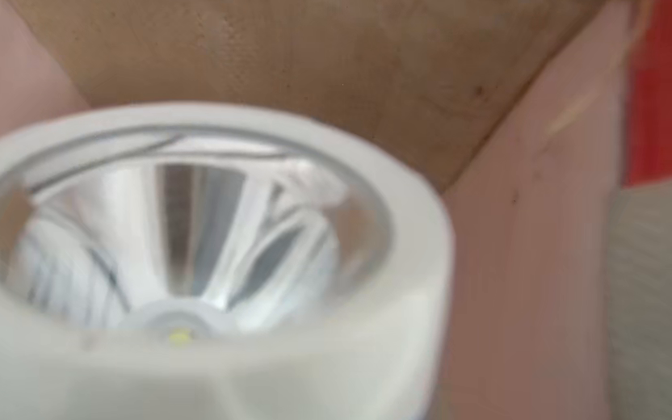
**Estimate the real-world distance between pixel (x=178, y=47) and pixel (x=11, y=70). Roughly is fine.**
3 inches

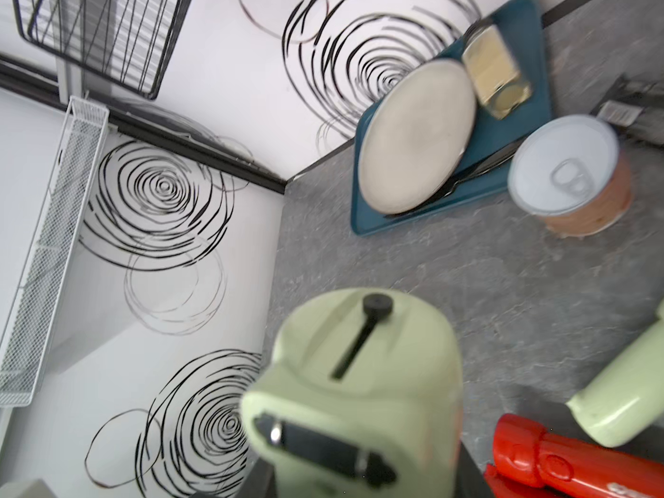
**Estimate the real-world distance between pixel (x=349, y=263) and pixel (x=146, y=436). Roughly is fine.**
20 inches

